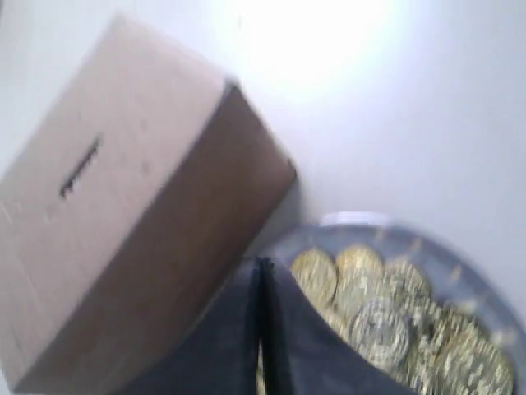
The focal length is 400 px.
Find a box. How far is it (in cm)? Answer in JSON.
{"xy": [150, 174], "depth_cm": 22.1}
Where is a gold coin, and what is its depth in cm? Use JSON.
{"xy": [472, 366], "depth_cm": 20.9}
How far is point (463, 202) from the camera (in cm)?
24.5
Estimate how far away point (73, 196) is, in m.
0.24
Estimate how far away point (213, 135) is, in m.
0.22
